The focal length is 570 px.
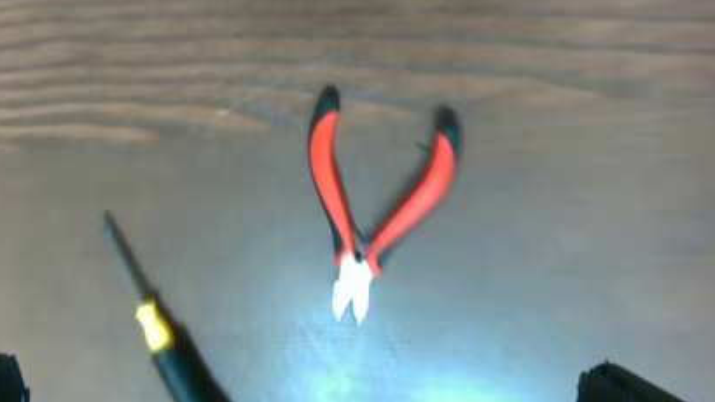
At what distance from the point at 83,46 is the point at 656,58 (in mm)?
283

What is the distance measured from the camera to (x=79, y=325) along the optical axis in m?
0.298

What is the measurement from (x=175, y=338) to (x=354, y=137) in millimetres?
142

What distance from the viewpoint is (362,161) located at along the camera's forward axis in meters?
0.285

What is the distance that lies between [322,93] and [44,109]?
149 mm

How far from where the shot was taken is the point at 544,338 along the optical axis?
0.291 m

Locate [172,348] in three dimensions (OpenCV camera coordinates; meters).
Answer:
(-0.095, 0.076, 0.284)

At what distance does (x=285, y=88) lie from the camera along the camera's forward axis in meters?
0.282

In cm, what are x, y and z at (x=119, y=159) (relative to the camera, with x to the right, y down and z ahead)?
(-12.6, -2.2, 28.8)

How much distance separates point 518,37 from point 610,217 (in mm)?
97

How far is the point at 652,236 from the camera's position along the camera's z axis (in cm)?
28.5

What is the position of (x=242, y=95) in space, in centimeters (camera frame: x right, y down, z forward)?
(-5.9, -5.4, 28.3)

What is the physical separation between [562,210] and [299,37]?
6.03 inches

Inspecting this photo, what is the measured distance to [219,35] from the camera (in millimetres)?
281

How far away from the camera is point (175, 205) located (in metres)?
0.290

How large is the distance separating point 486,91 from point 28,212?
24.8cm

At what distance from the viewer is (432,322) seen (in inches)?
11.51

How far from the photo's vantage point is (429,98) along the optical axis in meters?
0.281
